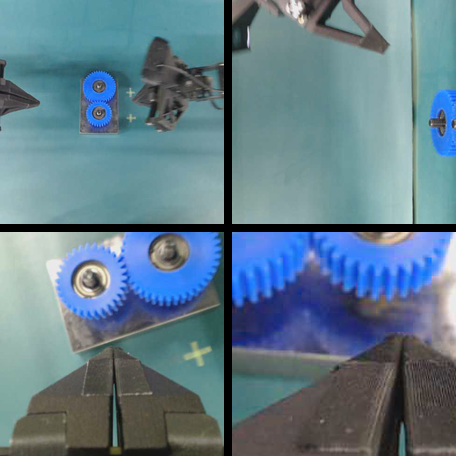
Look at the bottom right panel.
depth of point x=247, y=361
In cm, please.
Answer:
The camera is 32.6cm from point x=247, y=361.
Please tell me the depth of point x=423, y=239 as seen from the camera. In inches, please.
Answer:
The depth is 11.7in.
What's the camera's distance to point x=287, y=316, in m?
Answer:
About 0.328m.
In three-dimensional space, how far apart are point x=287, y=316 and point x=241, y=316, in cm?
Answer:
Just about 1.9cm.
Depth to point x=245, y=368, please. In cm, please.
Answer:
33.2cm, roughly.
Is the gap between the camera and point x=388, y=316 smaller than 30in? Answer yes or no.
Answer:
Yes
